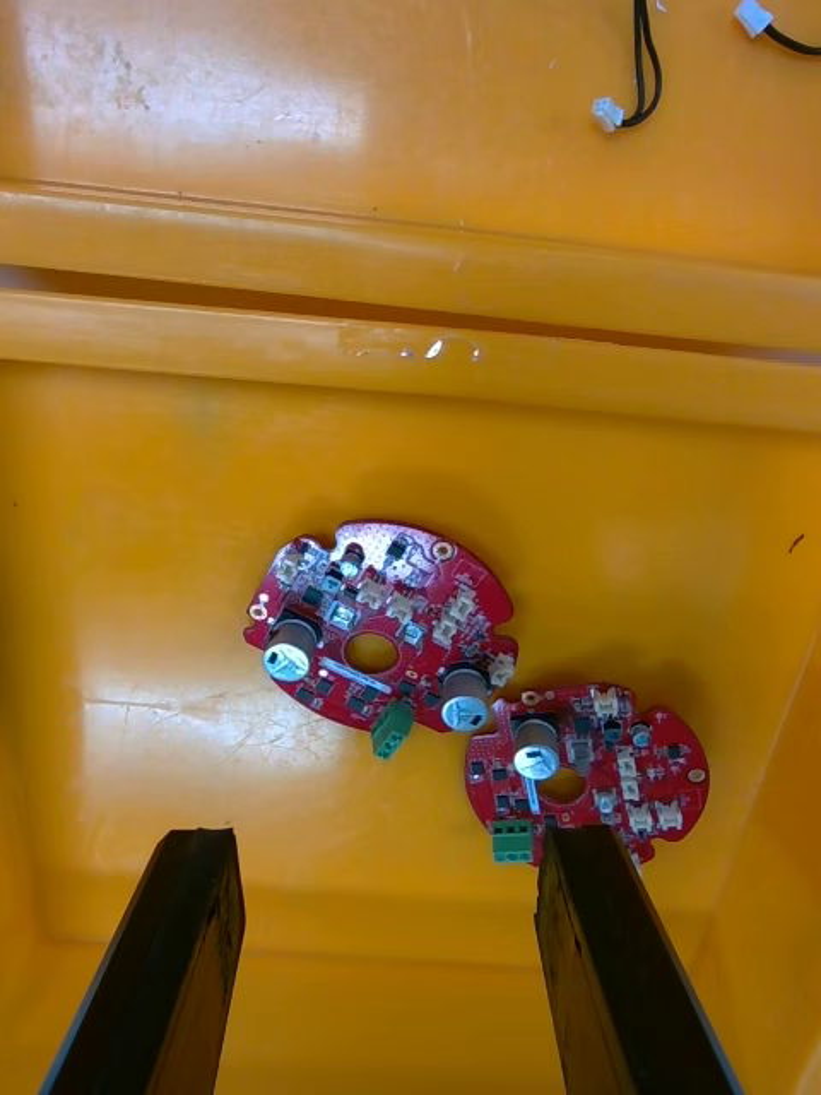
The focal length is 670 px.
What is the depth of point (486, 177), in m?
0.192
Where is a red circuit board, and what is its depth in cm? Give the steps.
Location: (631, 784)
Edges: (465, 778), (706, 770)
Size in the image = √((706 − 465)² + (778 − 770)²) = 241 px
Physical size ≈ 9.0 cm
Depth = focal length × physical size ÷ size in the image = 670 × 9.0 ÷ 241 = 25.0 cm
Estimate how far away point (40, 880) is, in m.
0.295
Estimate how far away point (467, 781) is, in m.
0.268
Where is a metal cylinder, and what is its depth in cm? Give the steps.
Location: (462, 697)
Edges: (465, 669), (465, 731)
Size in the image = 731 − 669 = 62 px
Physical size ≈ 2.1 cm
Depth = focal length × physical size ÷ size in the image = 670 × 2.1 ÷ 62 = 22.7 cm
